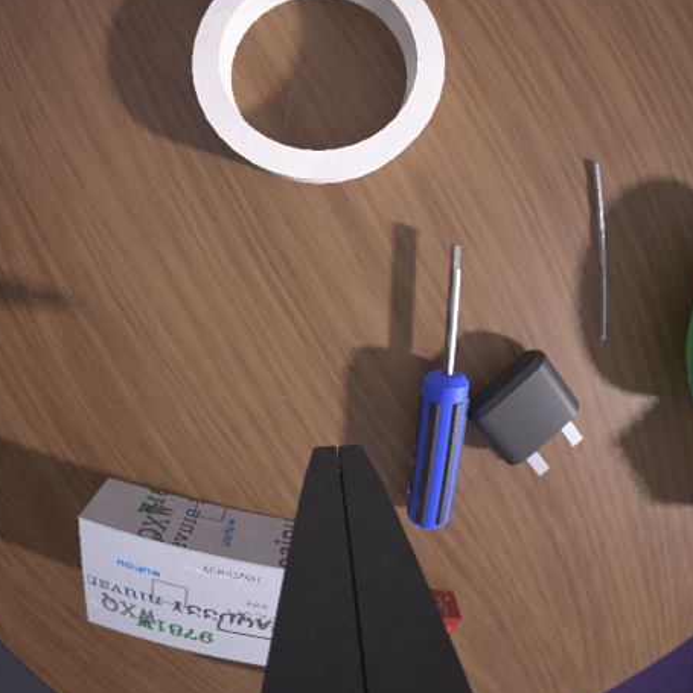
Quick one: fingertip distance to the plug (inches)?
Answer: 3.7 in
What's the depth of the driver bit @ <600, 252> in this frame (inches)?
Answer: 7.6 in
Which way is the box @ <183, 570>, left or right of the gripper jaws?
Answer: Left
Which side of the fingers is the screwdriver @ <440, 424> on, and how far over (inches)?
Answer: 1.9 in right
